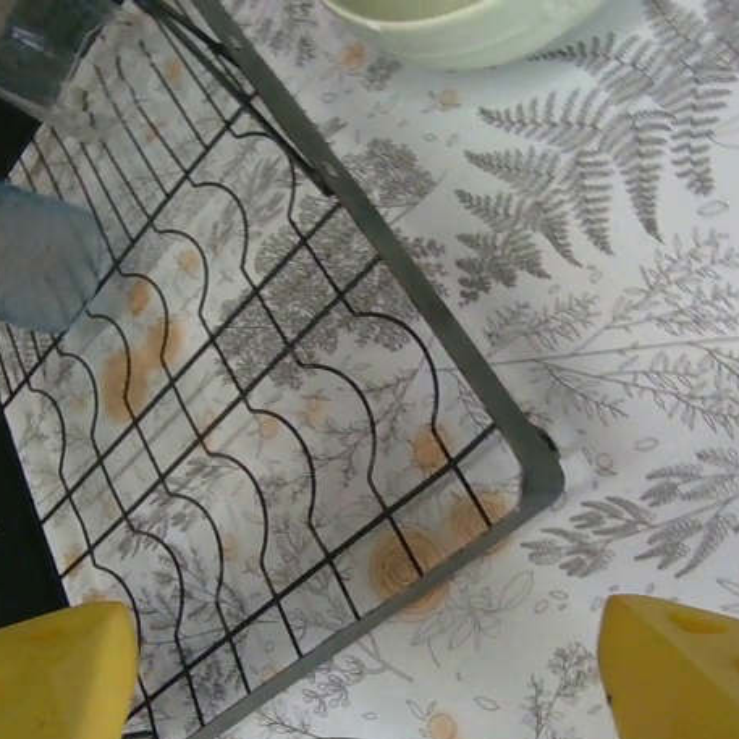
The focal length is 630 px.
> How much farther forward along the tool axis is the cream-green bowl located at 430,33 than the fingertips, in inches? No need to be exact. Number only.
7
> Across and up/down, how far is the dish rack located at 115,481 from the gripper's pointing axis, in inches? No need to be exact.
6 left / 6 down
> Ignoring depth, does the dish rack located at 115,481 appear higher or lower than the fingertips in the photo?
higher
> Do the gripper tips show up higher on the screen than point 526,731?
yes
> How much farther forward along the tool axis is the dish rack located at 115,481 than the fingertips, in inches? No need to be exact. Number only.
10
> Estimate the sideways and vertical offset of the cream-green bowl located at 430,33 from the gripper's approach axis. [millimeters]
26 right / 92 up
